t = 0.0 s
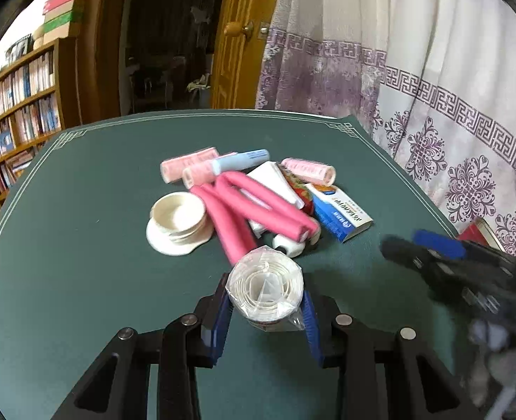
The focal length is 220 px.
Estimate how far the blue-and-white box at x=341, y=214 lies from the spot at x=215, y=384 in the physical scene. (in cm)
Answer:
20.0
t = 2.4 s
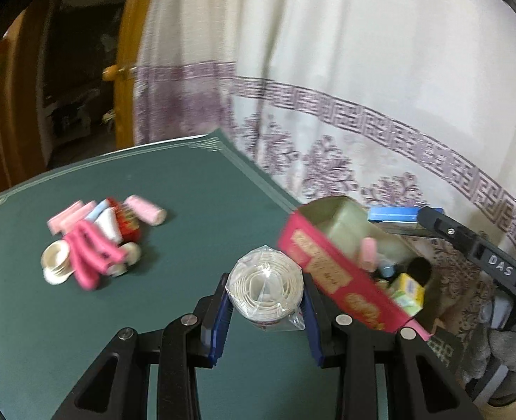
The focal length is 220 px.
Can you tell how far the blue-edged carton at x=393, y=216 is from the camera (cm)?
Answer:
17.8
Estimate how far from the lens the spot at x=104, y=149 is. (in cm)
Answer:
211.9
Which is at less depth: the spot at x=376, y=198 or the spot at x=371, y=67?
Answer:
spot at x=371, y=67
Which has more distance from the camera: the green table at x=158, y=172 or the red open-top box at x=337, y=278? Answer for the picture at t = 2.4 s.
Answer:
green table
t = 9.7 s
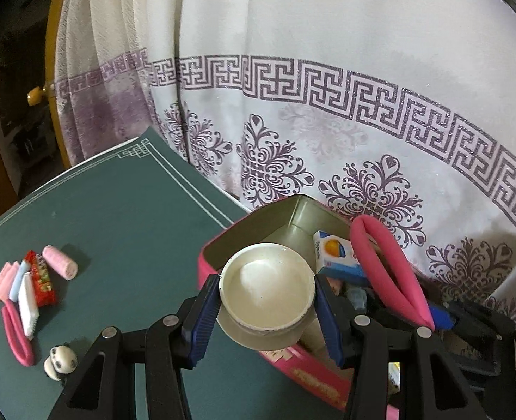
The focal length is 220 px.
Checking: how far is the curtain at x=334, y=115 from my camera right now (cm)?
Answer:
19.4
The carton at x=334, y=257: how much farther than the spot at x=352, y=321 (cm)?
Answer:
14.1
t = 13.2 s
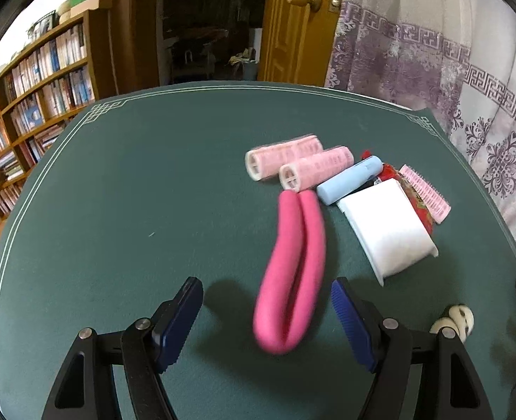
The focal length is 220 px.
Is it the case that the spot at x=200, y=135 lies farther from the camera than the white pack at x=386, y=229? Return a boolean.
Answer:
true
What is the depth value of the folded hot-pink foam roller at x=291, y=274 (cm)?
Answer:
12.2
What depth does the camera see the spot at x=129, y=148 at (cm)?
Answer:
21.1
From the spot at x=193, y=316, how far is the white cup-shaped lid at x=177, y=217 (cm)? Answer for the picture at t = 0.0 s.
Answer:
13.9
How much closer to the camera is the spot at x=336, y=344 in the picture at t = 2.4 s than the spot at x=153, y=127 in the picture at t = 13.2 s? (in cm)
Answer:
17.5
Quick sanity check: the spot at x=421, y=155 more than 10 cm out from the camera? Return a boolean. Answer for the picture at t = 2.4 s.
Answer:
true
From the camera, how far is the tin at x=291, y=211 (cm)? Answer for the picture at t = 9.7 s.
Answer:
29.8
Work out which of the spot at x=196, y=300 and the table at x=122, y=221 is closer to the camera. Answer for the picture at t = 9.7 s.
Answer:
spot at x=196, y=300
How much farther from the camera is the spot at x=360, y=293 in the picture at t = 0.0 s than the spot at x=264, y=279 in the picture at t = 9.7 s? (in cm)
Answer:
6.3
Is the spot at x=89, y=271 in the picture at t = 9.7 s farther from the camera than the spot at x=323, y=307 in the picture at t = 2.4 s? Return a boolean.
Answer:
true
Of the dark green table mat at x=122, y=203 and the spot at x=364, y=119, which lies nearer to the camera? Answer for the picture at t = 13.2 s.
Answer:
dark green table mat at x=122, y=203
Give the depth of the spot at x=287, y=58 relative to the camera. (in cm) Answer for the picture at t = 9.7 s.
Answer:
17.7
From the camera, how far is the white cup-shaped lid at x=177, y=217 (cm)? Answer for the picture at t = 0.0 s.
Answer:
20.0
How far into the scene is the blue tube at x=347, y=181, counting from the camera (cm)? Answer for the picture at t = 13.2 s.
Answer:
16.9
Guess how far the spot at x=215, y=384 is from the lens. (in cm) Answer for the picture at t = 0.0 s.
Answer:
10.8
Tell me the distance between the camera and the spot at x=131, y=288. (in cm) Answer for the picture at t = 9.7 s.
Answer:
21.1
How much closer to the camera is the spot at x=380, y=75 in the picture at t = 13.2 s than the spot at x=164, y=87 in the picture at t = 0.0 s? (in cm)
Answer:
204.7
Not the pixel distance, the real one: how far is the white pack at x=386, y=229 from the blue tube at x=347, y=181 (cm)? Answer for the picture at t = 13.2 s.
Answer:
5.2
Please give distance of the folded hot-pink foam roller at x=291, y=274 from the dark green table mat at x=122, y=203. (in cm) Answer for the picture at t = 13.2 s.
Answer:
15.0
